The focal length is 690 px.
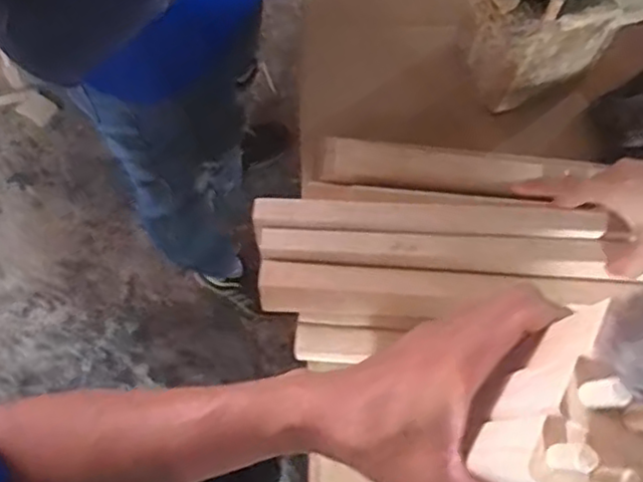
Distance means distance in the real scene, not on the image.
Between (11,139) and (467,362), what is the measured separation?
150.2cm

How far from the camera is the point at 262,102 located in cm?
155.9

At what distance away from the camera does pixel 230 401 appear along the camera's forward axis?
1.310 ft

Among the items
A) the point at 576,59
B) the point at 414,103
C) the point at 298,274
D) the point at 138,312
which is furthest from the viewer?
the point at 138,312

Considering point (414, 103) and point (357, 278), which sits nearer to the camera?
point (357, 278)

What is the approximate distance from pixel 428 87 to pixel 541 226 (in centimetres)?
24.0

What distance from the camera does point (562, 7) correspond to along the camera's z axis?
2.036 feet

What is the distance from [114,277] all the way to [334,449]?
4.112 feet

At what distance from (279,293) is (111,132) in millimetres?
328

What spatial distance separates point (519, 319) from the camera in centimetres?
35.1

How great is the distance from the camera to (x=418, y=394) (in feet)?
1.177

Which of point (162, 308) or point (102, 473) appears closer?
point (102, 473)

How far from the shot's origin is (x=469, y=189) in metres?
0.665

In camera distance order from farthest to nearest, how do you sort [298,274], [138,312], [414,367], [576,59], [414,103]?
[138,312] → [414,103] → [576,59] → [298,274] → [414,367]

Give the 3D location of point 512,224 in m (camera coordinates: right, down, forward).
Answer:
(0.169, -0.015, 0.610)

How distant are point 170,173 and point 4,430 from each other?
507 mm

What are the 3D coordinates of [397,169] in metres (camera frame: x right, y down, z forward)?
(0.074, -0.070, 0.668)

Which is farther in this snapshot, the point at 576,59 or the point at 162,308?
the point at 162,308

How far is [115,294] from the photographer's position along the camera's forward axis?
1.531 meters

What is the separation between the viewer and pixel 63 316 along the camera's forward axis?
4.818 feet

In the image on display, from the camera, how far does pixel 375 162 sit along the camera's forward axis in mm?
667

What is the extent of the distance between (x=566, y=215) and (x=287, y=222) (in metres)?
0.246

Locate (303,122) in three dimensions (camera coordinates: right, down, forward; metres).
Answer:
(-0.019, -0.129, 0.744)
